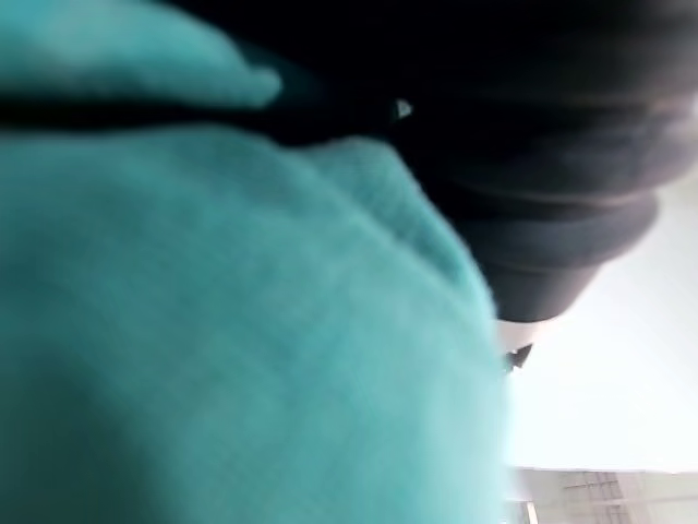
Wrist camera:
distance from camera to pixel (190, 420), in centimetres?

About 4 cm

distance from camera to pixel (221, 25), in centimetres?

About 7 cm

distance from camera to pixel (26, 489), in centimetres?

About 3 cm

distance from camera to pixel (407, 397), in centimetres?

About 5 cm

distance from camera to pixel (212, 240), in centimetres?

About 4 cm

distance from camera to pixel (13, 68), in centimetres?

About 4 cm

